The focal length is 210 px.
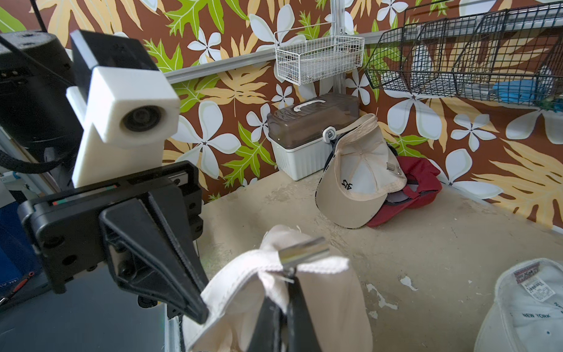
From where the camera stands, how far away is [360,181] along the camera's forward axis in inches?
23.34

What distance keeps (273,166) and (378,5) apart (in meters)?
0.628

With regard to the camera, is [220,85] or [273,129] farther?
[273,129]

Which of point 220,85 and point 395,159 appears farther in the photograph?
point 220,85

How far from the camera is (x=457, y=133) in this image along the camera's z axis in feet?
1.900

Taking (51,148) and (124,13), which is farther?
(124,13)

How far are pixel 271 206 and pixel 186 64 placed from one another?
0.482 meters

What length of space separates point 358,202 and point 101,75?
1.861ft

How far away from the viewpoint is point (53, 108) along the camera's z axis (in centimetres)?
14.3

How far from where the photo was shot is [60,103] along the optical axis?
144 millimetres

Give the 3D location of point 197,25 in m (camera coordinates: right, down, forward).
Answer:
(-0.242, -0.406, 0.588)

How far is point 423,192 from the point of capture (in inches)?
18.95

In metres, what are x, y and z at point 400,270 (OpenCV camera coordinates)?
(0.253, 0.187, 0.445)

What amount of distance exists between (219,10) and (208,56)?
4.77 inches

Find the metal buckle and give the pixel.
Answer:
[303,250]

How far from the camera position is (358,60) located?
0.706m

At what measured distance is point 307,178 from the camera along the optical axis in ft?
2.557

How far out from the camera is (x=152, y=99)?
98mm
